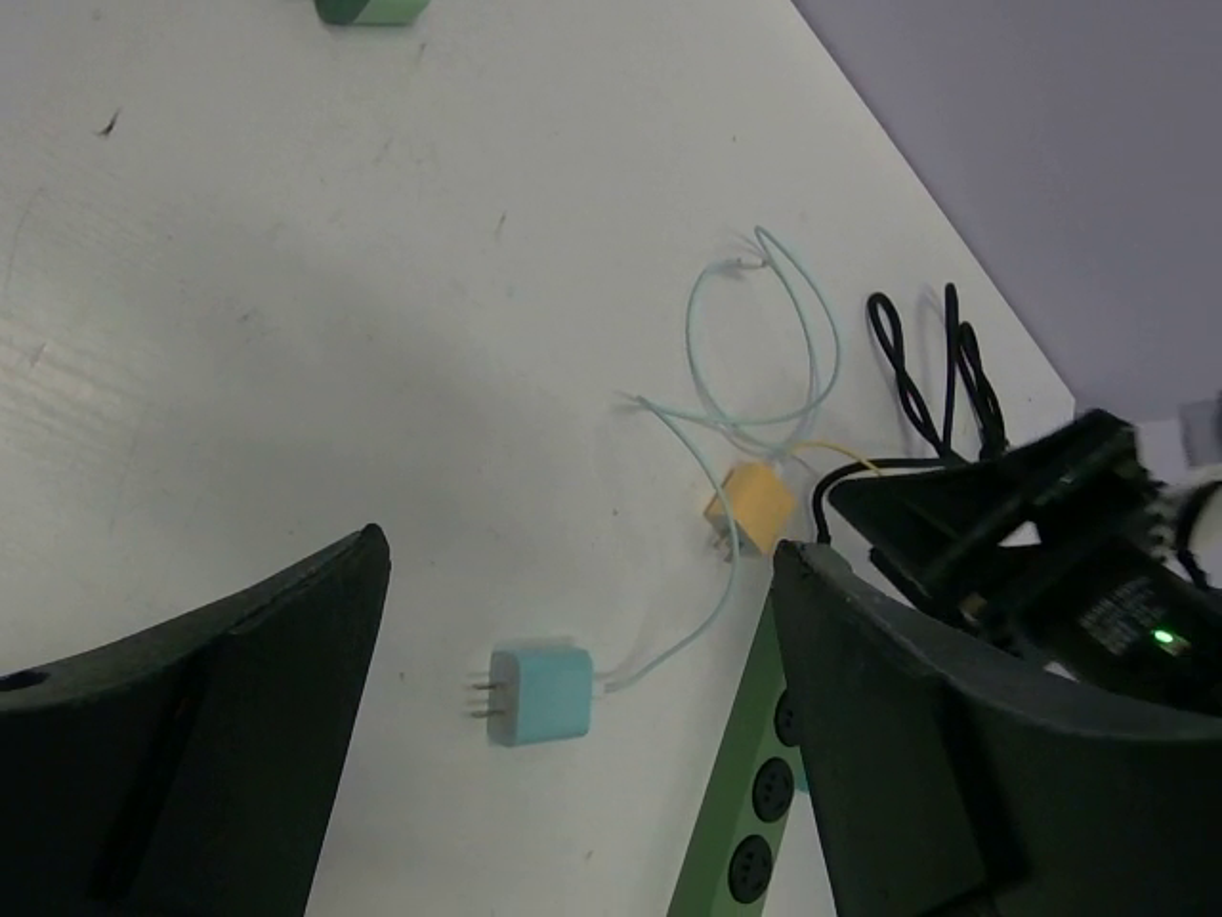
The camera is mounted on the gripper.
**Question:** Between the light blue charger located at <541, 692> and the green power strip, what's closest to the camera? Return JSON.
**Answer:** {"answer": "light blue charger"}

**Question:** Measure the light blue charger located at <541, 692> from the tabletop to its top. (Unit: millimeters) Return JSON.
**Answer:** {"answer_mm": 28}

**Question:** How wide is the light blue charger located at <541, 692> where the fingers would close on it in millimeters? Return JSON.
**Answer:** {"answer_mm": 49}

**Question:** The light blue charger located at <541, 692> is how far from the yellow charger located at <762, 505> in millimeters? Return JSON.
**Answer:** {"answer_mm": 183}

